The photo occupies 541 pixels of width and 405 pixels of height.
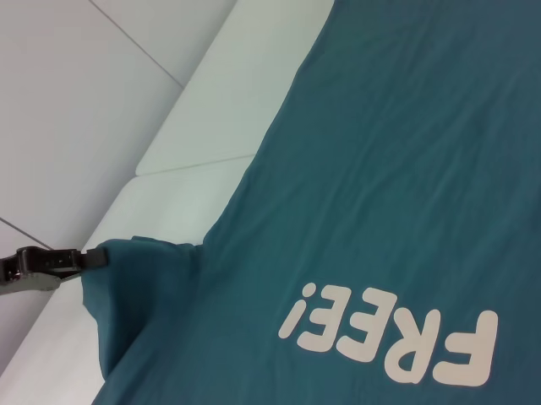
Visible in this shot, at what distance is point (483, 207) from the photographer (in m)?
0.357

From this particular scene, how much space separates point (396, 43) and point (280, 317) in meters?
0.324

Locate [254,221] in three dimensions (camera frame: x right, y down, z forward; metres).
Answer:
(-0.023, 0.018, 0.540)

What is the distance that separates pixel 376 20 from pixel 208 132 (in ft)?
0.962

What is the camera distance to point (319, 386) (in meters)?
0.362

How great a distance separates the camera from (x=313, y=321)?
1.319 ft

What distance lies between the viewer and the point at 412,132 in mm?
453

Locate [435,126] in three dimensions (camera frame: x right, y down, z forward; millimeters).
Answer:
(136, -67, 438)

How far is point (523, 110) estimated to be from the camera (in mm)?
384

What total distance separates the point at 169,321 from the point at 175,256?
6.9cm

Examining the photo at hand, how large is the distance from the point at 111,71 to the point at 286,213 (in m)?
0.569

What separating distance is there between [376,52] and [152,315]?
0.378m

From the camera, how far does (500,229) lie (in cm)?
33.7

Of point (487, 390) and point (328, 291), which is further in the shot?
point (328, 291)

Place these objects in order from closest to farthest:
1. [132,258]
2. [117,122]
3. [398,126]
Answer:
[398,126]
[132,258]
[117,122]

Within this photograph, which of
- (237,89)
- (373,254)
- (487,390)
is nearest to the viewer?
(487,390)

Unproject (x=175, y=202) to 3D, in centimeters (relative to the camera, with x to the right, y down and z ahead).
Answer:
(-13.9, -0.3, 70.8)

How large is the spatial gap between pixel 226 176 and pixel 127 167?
356mm

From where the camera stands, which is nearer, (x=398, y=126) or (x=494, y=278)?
(x=494, y=278)

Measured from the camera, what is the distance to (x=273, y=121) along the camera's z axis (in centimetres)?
64.0

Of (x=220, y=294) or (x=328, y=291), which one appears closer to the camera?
(x=328, y=291)

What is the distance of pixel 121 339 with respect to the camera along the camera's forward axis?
53.5 cm

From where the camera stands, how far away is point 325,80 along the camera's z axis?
616mm
